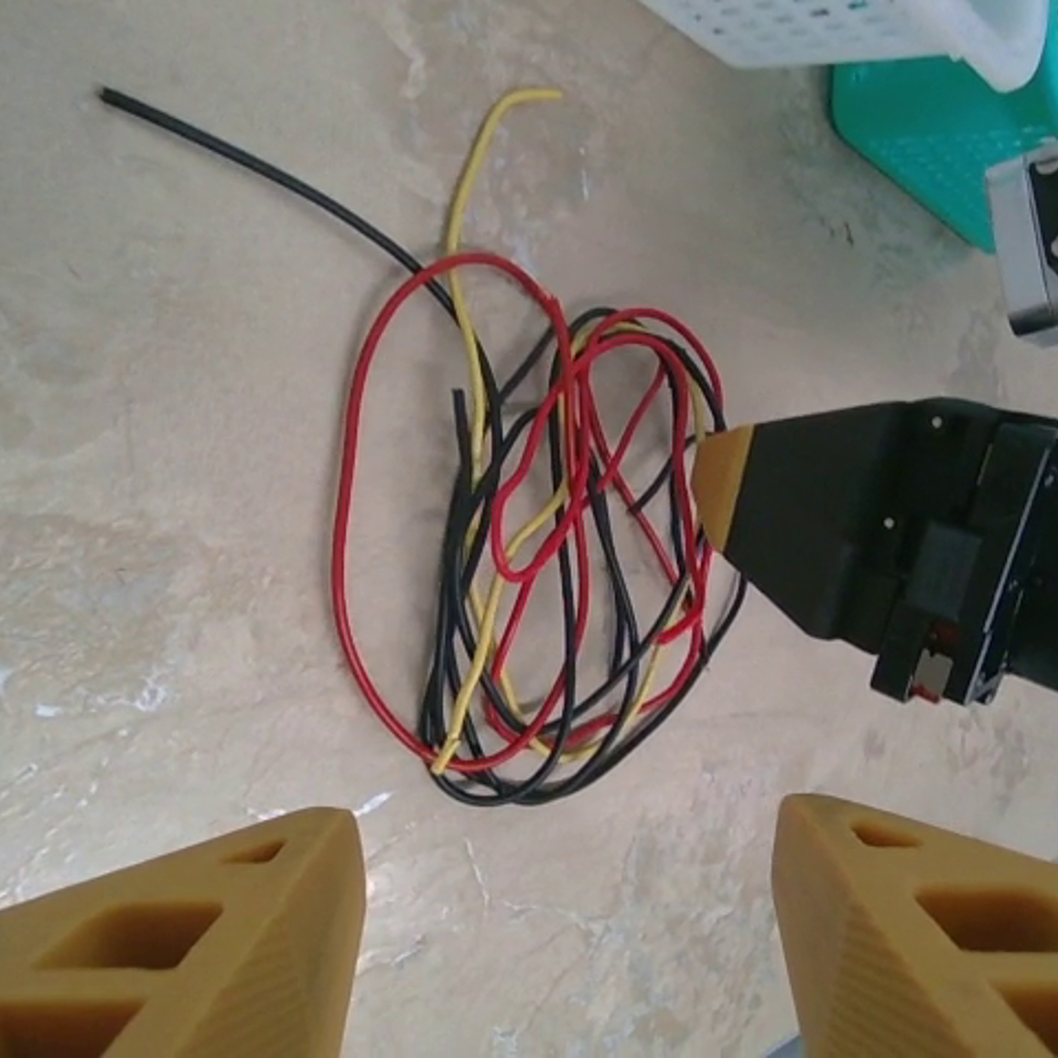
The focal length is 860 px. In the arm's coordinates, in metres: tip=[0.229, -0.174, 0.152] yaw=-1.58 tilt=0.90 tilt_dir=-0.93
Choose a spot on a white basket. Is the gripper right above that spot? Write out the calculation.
White basket: pixel (995, 34)
Where the gripper would land: (124, 692)
Offset right in the picture ~ 0.210 m
Offset up in the picture ~ 0.194 m
Picture right, in the arm's axes = (cos(yaw), sin(yaw)) = (cos(-1.58), sin(-1.58)) = (-0.009, -1.000)
Picture up, in the arm's axes = (-sin(yaw), cos(yaw)) = (1.000, -0.009)
Move = offset right * picture right + offset up * picture up = 0.210 * (-0.009, -1.000) + 0.194 * (1.000, -0.009) = (0.192, -0.212) m
Target = tip + move = (0.229, -0.174) + (0.192, -0.212) = (0.421, -0.386) m
Distance to move = sqrt(0.192**2 + (-0.212)**2) = 0.286 m
Lined up (within 0.02 m)? 0.286 >= 0.02, so no
